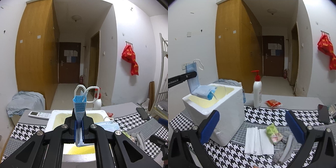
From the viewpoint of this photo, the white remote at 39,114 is 406 millimetres away.
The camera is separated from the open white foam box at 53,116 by 209 millimetres.
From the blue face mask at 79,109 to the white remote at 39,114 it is 445 millimetres.
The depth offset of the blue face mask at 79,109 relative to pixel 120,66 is -1273 millimetres.
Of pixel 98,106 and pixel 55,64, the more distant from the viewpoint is pixel 55,64.
